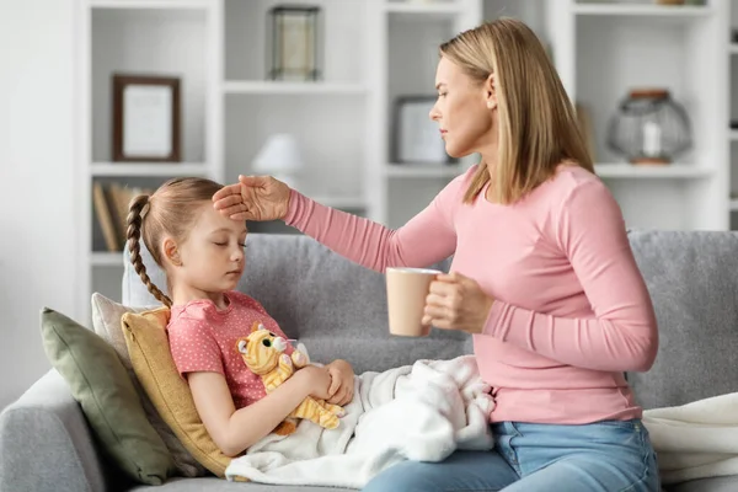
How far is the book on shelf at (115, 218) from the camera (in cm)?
406.6
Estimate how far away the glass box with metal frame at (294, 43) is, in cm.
429.3
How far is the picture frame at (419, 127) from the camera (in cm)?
434.8
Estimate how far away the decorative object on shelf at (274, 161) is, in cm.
414.1
